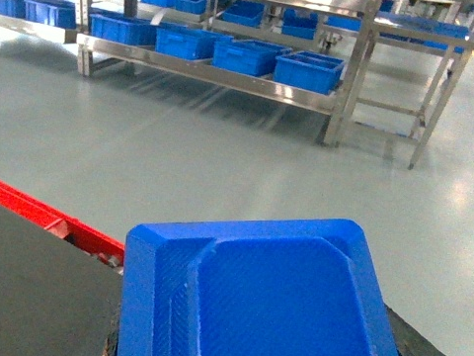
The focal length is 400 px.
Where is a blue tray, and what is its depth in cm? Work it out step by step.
Location: (256, 322)
Endpoints: (120, 320), (388, 320)
Span in the image = 388 - 120 = 268 px
Physical span ≈ 4.7 cm
Depth = focal length * physical span / span in the image = 400 * 4.7 / 268 = 7.0 cm
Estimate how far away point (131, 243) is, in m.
0.072
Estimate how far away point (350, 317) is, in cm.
6.5
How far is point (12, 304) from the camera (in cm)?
38.6
